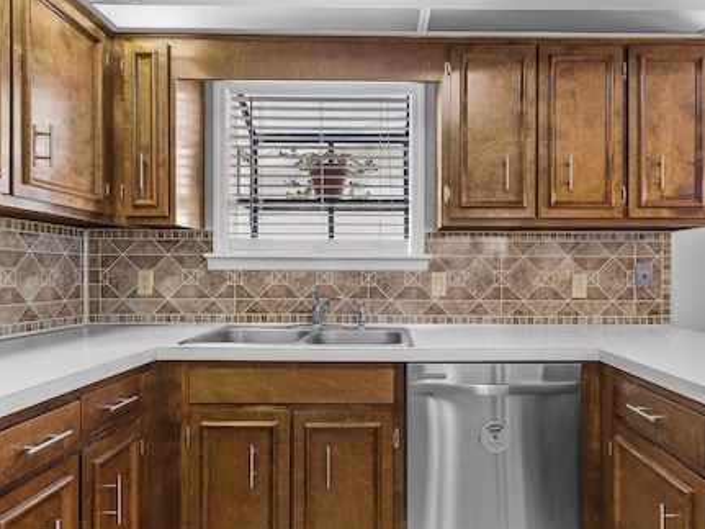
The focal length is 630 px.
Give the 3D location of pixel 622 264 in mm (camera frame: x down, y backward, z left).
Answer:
(0, -2824, -1233)

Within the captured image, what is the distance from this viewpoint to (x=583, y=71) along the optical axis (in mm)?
2472

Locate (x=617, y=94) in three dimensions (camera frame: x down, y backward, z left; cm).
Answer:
(-68, -246, -105)

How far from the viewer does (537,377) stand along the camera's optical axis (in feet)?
7.02

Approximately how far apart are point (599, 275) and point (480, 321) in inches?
23.0

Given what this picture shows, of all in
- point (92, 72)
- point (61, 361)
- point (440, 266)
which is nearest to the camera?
point (61, 361)

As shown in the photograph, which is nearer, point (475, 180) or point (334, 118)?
point (475, 180)

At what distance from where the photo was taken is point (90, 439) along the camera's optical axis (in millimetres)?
1777

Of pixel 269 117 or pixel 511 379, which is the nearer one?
pixel 511 379

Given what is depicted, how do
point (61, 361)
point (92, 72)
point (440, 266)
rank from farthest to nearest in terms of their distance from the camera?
1. point (440, 266)
2. point (92, 72)
3. point (61, 361)

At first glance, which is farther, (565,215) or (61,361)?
(565,215)

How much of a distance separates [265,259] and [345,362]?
34.0 inches

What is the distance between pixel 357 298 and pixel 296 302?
0.89 ft

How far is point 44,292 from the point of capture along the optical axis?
8.64 ft

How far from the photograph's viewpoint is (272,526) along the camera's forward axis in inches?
86.5

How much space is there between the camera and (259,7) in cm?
228

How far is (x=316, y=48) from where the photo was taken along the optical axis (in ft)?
8.37

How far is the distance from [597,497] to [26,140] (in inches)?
85.2

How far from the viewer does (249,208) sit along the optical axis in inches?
117

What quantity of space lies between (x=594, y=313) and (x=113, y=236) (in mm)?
2209

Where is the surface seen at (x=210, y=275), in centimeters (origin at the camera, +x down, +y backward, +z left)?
(5, -290, 64)

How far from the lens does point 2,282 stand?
238 cm

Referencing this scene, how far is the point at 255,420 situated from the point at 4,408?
3.15 ft
